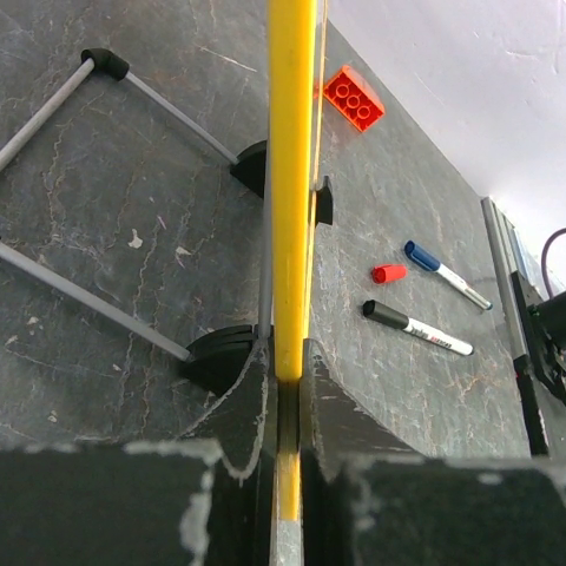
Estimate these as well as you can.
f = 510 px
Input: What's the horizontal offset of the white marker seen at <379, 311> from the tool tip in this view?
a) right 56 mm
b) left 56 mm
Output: a) right 56 mm
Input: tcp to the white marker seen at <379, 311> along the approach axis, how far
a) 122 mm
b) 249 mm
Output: a) 122 mm
